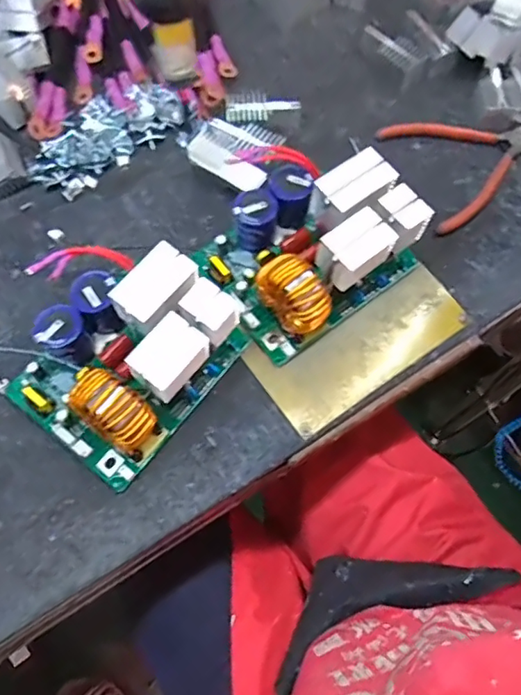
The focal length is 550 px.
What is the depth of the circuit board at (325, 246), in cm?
42.3
